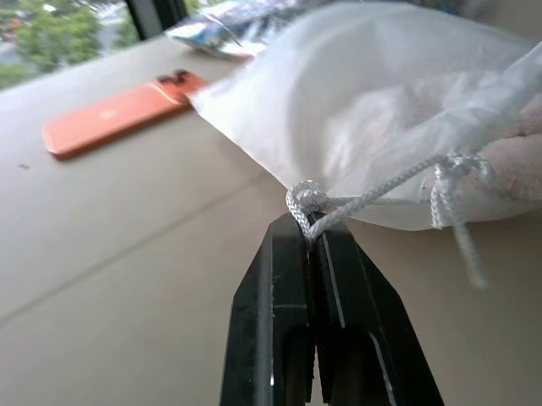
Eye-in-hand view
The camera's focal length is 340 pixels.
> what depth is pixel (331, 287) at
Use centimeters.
The depth is 6.4 cm.
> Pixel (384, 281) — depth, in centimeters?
I'd say 6.7 cm.
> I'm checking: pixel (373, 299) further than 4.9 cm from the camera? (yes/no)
yes
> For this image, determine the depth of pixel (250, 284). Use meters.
Depth: 0.067 m.
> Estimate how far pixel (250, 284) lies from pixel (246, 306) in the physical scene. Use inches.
roughly 0.2 in
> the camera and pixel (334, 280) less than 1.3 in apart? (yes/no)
no
